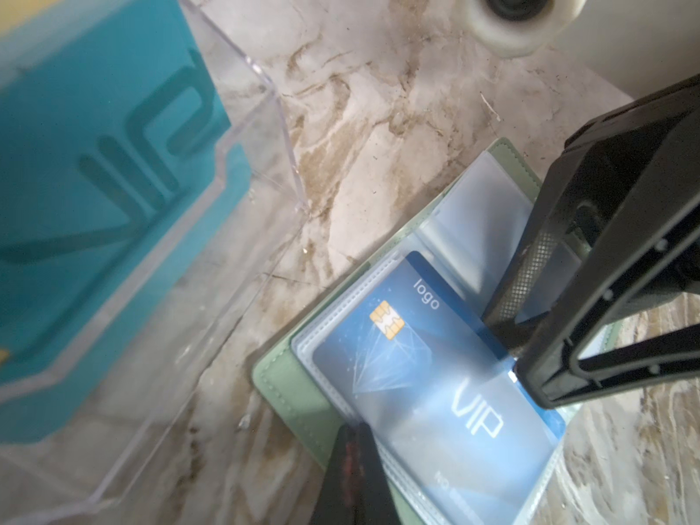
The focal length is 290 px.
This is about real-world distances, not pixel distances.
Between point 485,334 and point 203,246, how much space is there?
105 mm

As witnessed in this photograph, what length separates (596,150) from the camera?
0.354ft

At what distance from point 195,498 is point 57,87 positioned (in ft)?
0.319

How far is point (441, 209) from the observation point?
0.412 feet

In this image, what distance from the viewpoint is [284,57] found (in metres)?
0.139

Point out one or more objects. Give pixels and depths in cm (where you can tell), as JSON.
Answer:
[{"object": "teal card", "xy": [53, 182], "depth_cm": 5.8}, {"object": "dark blue card", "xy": [416, 363], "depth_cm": 9.9}, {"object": "mint-green card holder", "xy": [285, 386], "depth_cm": 9.4}, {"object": "clear stand", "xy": [257, 136]}]

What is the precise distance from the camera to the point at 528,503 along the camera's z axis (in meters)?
0.097

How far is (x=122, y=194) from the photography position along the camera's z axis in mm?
70

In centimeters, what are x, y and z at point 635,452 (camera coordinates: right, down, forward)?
(13.2, 8.2, 13.2)

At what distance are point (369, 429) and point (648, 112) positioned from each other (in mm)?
133

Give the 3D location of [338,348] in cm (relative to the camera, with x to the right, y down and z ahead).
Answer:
(-0.4, 2.7, 9.6)

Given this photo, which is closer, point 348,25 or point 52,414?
point 52,414

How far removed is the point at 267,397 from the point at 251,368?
11 mm

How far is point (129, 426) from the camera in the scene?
0.272 ft

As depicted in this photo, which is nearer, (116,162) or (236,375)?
(116,162)

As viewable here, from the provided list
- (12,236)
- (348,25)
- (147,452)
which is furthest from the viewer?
(348,25)

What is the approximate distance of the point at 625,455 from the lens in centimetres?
13.0

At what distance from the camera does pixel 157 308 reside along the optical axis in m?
0.092
